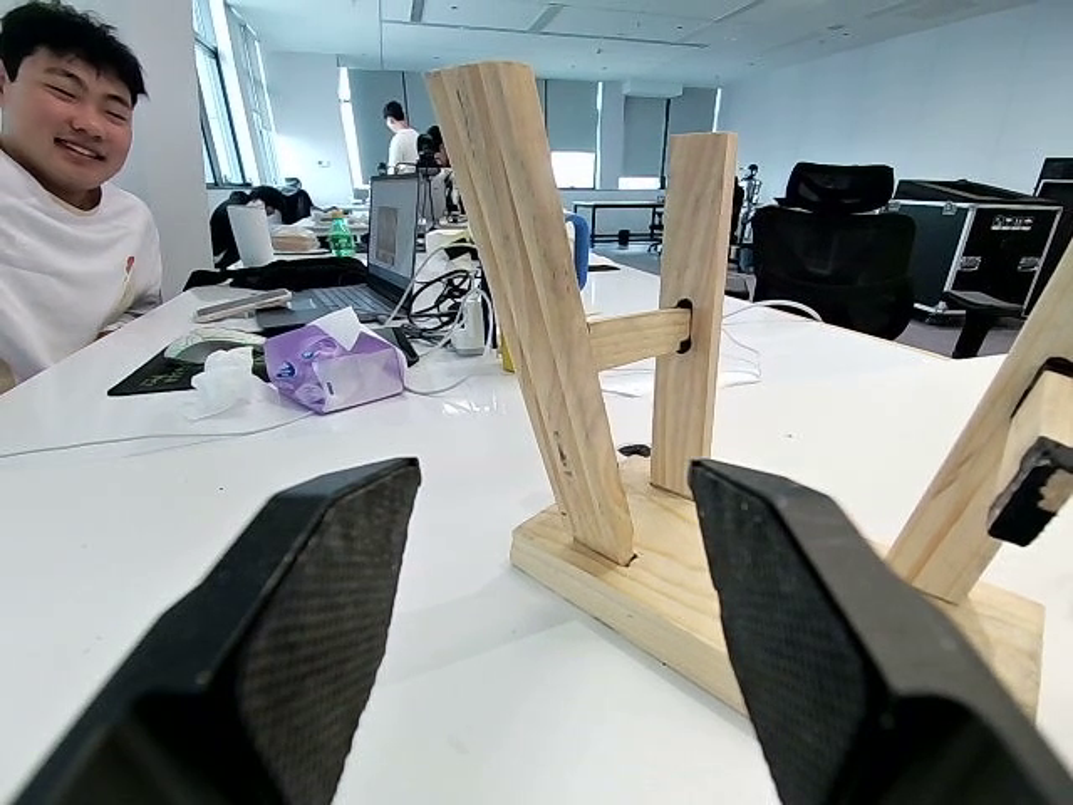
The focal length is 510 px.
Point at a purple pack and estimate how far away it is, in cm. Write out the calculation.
Pixel: (329, 371)
Opposite edges: (270, 380), (394, 345)
Apparent span = √((394 - 270)² + (380 - 345)²) = 129 px
True span ≈ 14.0 cm
Depth = focal length · true span / apparent span = 510 · 14.0 / 129 = 55.3 cm
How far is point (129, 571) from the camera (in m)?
0.303
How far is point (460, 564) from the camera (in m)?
0.306
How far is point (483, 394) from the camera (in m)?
0.577
